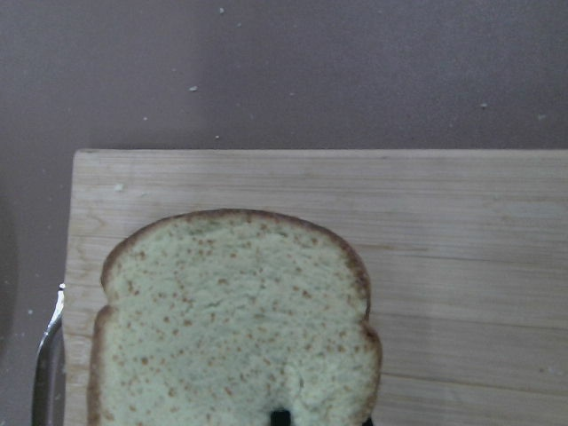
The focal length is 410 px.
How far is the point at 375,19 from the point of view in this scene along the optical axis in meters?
0.187

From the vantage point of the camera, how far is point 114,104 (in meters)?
0.213

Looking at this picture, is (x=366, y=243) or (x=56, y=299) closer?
(x=366, y=243)

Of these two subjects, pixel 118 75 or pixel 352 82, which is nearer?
pixel 352 82

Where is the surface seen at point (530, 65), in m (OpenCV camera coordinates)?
(0.102, -0.061, 0.171)

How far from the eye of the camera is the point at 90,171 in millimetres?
192

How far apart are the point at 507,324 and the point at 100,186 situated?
17.9cm

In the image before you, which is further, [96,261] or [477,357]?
[96,261]

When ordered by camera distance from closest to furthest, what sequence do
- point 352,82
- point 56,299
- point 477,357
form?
point 477,357 → point 352,82 → point 56,299

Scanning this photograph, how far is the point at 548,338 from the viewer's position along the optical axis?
14.7 cm

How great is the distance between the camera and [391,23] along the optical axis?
0.185 meters

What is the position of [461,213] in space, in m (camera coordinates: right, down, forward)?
(0.067, 0.001, 0.156)

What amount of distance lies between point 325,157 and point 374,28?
2.67 inches

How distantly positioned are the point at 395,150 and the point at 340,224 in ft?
0.121

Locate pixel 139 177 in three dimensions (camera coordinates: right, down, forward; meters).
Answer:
(-0.066, -0.016, 0.186)

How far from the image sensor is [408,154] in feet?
0.532

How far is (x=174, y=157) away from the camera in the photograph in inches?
7.21

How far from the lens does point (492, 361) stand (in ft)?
0.492

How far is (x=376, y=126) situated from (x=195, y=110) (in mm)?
88

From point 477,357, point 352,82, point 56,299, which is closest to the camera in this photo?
point 477,357

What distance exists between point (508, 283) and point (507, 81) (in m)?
0.085

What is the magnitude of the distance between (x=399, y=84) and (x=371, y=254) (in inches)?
3.06

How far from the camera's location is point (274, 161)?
6.83 inches
